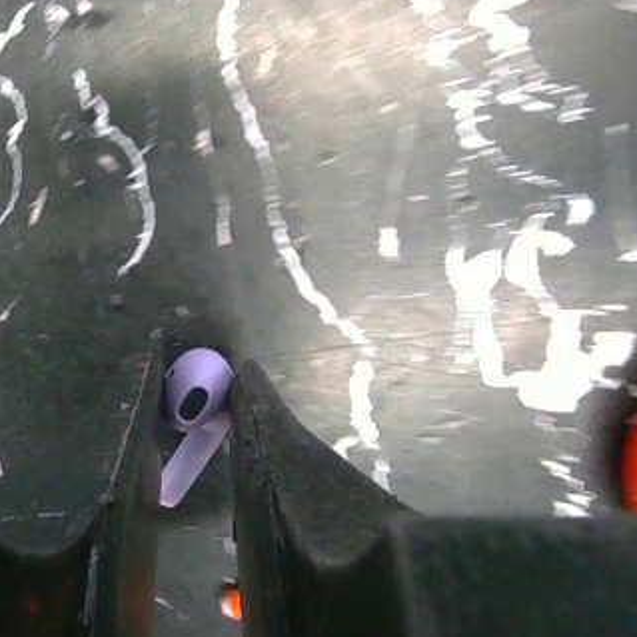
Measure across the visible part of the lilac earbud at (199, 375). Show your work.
Real span ≈ 1.4 cm
Opposite edges: (199, 348), (199, 422)
Span in pixels = 422 - 348 = 74 px
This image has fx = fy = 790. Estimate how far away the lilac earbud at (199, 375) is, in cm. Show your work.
Depth = focal length * real span / span in pixels = 790 * 1.4 / 74 = 14.9 cm
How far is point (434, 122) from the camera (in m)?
0.15
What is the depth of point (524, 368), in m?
0.16
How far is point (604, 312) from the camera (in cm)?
16.2
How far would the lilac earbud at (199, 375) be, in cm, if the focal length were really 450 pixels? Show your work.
Depth = focal length * real span / span in pixels = 450 * 1.4 / 74 = 8.5 cm
